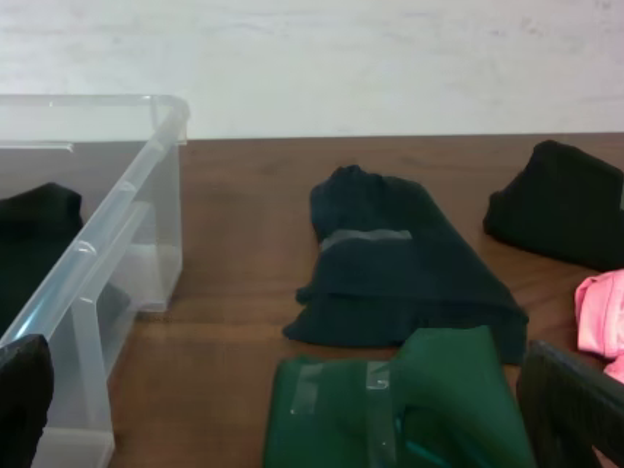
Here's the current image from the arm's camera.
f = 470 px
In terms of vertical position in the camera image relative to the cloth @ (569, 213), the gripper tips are further down.
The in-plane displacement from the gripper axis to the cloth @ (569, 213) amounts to 23 cm right and 10 cm down.
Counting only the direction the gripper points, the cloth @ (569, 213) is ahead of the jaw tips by 28 cm.
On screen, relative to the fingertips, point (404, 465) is lower.
